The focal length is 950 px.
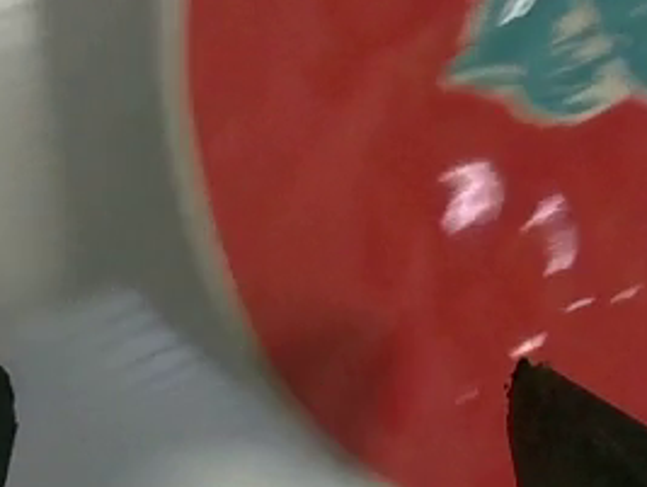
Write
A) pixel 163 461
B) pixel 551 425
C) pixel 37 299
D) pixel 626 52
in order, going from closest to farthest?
1. pixel 551 425
2. pixel 37 299
3. pixel 163 461
4. pixel 626 52

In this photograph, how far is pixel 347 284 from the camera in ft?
0.513

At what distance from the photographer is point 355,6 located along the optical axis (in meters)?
0.147

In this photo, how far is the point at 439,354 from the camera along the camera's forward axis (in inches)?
6.86

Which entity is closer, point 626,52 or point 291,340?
point 291,340

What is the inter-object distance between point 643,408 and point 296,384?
99 mm

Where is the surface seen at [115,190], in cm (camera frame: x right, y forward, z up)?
(-3.3, 14.8, 0.8)

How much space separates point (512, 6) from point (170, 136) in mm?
65

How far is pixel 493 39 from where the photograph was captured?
169 millimetres

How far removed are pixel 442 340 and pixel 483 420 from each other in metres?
0.021

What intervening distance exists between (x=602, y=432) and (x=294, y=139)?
6.2cm

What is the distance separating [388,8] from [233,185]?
4.0 cm

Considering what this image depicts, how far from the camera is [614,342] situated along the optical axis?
0.674 ft

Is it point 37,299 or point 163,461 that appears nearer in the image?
point 37,299

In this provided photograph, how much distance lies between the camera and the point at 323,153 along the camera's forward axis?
148mm

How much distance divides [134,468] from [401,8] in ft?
0.298

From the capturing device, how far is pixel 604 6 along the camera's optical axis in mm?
182

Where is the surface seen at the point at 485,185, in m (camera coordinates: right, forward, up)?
(0.030, 0.176, 0.011)

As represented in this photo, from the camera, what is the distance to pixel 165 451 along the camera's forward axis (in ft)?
0.553

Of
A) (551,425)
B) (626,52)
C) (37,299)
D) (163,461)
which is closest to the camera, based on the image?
(551,425)

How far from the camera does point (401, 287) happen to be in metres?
0.166

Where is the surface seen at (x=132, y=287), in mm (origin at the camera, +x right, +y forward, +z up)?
(-31, 155, -7)
